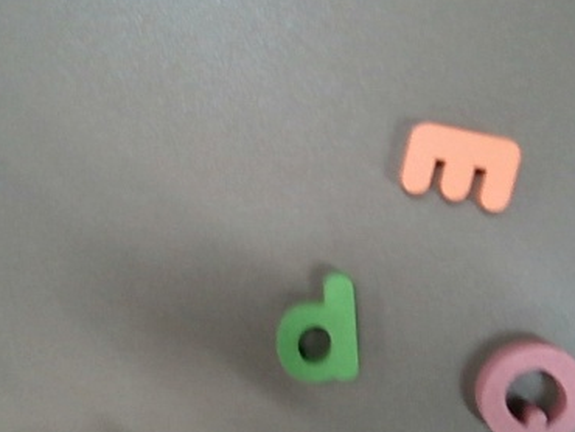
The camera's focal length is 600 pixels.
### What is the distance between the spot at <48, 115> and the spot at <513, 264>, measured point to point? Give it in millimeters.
149 millimeters

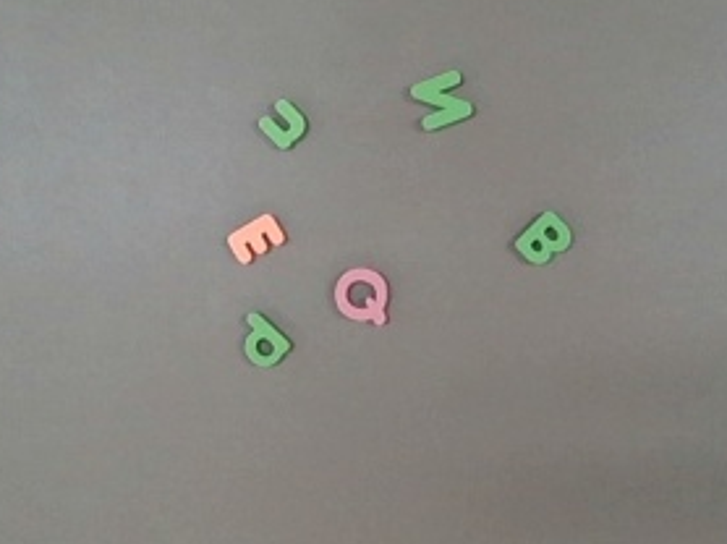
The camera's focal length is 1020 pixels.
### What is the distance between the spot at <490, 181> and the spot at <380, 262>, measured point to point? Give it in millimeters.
85 millimeters

